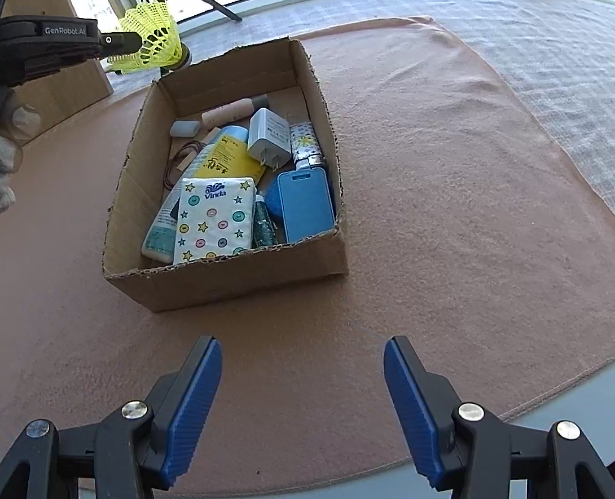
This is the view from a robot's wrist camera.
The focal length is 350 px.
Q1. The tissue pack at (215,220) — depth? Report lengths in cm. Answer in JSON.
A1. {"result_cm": 22.9}

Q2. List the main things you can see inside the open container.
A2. tissue pack, white charger plug, blue flat case, tubes, cable

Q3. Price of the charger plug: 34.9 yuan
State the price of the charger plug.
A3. 34.9 yuan

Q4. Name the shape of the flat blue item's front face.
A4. rectangle with rounded corners

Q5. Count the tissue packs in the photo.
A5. one

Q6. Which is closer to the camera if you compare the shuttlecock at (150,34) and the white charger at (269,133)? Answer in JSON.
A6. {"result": "shuttlecock"}

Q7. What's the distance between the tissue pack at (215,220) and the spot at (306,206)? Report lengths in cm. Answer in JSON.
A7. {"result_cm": 6.4}

